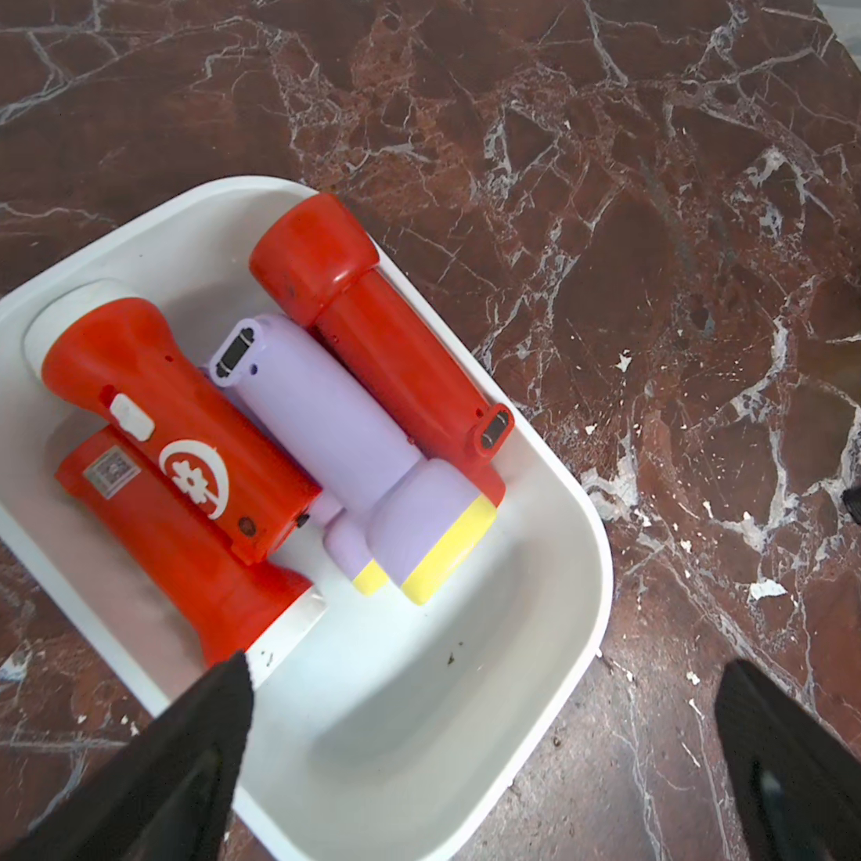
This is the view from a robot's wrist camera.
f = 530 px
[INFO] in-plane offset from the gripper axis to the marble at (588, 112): Right: 0.077 metres / up: 0.082 metres.
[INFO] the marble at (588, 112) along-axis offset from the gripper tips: 0.364 metres.
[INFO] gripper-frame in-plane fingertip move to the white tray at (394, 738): Left: 0.040 metres / down: 0.156 metres.
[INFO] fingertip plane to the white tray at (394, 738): 0.086 metres.
